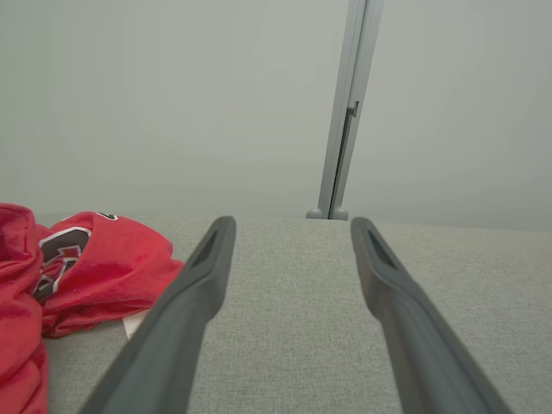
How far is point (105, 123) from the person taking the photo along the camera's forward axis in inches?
26.28

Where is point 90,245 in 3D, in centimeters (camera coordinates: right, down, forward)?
(-14.2, 2.9, 24.1)

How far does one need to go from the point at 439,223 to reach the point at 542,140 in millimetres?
319

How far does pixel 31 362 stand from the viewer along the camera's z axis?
0.192 metres

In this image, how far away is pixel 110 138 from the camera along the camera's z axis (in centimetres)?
68.2

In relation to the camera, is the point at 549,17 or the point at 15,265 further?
the point at 549,17

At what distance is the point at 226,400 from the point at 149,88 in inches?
23.98

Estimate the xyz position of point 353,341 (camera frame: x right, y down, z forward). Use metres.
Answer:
(0.064, 0.112, 0.247)

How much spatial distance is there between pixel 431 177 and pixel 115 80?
0.740 meters

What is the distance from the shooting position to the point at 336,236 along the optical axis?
16.20 inches

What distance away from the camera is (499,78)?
62.1cm

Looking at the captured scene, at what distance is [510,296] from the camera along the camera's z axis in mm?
303

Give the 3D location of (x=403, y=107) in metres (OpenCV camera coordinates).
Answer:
(0.283, -0.223, 0.655)

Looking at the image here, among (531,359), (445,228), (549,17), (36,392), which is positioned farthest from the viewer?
(549,17)

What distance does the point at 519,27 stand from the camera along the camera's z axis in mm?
575

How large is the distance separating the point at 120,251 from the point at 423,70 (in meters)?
0.659

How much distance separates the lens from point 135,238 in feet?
0.868

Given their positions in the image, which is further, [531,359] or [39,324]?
[531,359]

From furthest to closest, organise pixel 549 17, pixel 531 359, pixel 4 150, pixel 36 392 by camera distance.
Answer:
pixel 4 150
pixel 549 17
pixel 531 359
pixel 36 392

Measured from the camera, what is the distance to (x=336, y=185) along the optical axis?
2.454 ft

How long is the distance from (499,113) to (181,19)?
711mm

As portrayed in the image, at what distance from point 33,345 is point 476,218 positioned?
0.911 metres

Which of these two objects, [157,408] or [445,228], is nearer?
[157,408]
